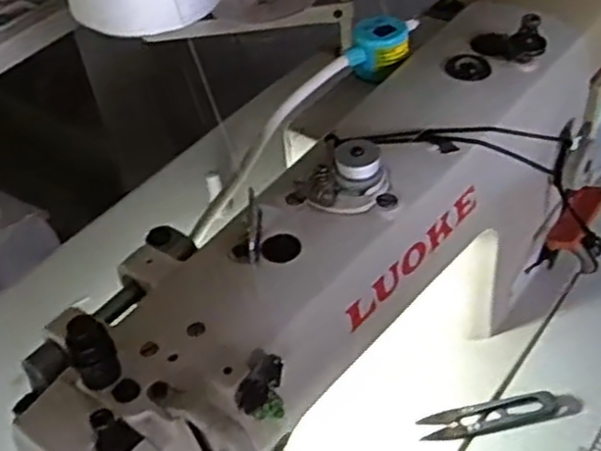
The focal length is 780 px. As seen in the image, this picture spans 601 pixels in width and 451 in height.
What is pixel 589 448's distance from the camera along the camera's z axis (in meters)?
0.56

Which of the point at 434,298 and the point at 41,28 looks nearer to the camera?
the point at 434,298

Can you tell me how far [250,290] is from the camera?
384 millimetres

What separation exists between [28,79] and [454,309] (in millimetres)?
1488

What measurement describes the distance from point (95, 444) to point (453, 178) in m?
0.26

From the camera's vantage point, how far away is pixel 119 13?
2.748 feet

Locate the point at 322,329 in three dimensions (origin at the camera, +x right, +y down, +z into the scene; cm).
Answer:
(1.1, 5.4, 40.1)

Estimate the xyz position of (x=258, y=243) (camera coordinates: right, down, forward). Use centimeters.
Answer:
(-2.1, 0.9, 39.7)

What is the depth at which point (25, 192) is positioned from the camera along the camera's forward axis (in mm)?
2076

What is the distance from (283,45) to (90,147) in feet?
2.33

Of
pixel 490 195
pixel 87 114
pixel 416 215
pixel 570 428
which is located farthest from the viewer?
pixel 87 114

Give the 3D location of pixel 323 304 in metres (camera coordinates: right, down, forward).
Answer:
(0.012, 0.040, 0.400)

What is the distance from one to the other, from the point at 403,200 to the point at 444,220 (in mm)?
42

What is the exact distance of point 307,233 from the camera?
0.41 metres

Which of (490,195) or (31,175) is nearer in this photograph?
(490,195)

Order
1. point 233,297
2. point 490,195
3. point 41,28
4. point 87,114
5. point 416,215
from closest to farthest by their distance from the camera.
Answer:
point 233,297 → point 416,215 → point 490,195 → point 41,28 → point 87,114

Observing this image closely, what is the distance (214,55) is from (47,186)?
0.84m

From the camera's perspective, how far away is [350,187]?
1.425ft

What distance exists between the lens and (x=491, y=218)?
20.90 inches

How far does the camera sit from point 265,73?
4.507 ft

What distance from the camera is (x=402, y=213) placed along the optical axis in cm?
42.7

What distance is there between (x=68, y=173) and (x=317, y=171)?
164.4 centimetres

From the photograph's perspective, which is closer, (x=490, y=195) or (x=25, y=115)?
(x=490, y=195)
